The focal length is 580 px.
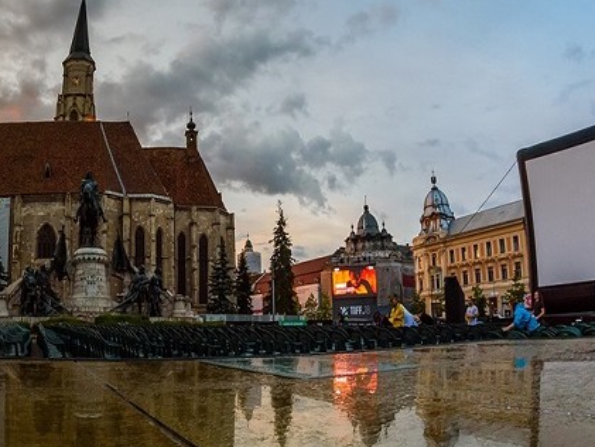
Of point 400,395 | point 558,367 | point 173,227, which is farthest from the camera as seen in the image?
point 173,227

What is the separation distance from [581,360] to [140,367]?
573 cm

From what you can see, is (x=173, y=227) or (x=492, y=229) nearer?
(x=173, y=227)

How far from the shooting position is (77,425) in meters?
3.46

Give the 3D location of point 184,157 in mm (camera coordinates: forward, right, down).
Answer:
(59303, -11424, -6627)

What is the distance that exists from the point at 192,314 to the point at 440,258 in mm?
41917

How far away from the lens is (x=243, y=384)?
552cm

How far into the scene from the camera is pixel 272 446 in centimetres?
277

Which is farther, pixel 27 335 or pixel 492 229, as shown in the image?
pixel 492 229

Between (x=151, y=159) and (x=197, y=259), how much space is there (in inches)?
515

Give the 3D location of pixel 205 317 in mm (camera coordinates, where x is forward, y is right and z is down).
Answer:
(41199, -6498, 6683)

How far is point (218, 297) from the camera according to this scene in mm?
51192

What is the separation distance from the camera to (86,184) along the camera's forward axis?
94.6ft

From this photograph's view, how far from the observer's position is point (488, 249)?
61.7 m

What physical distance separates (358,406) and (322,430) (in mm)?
861

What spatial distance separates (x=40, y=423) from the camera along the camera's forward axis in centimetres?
351

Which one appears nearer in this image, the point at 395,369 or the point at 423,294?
the point at 395,369

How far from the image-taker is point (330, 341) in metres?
11.4

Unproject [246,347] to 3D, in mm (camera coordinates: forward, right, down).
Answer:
(10476, -917, 2242)

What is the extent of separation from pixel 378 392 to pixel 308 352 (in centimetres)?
607

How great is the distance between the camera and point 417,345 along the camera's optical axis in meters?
12.8

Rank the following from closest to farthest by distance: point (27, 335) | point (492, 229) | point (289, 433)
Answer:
point (289, 433) → point (27, 335) → point (492, 229)

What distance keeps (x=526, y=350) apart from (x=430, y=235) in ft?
207
